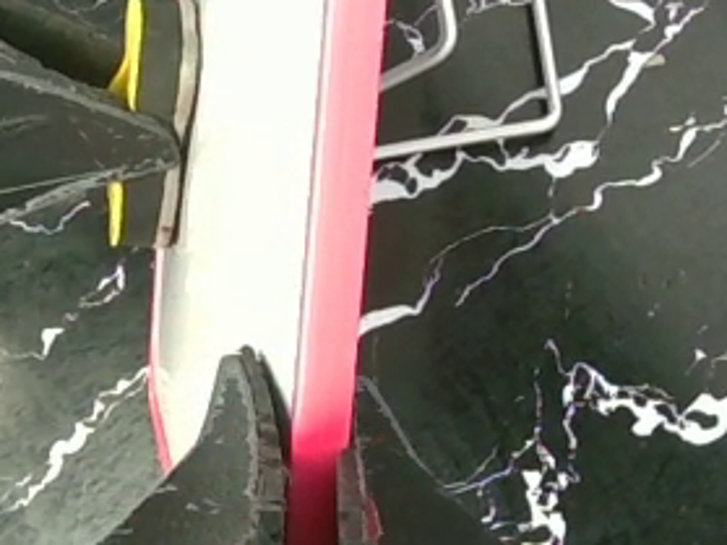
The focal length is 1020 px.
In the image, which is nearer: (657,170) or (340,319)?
(340,319)

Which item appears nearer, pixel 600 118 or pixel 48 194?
pixel 48 194

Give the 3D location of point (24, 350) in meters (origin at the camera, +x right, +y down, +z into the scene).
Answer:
(-0.131, 0.030, 0.391)

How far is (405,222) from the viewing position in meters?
0.386

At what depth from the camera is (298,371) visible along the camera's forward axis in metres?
0.115

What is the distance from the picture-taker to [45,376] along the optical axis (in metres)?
0.389

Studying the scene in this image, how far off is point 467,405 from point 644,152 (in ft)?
0.377

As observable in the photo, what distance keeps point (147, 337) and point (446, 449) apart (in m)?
0.120

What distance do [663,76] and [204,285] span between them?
23.2 centimetres

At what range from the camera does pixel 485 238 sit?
383 millimetres

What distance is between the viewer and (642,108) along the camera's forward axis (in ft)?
1.267

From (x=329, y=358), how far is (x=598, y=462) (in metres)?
0.274

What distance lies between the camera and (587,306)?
1.235 feet

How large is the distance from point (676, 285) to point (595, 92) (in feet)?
0.257

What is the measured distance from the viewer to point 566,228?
0.381 meters

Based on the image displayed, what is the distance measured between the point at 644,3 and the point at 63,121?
23.5cm

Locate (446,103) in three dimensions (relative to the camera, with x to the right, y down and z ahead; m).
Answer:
(0.032, -0.065, 0.392)

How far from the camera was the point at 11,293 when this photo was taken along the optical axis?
395 mm

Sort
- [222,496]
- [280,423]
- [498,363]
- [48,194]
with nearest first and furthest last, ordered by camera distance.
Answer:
[222,496], [280,423], [48,194], [498,363]

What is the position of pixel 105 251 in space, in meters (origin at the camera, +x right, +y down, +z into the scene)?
(-0.101, -0.008, 0.394)

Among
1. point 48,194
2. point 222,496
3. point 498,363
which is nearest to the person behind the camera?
point 222,496

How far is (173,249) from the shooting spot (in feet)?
1.012
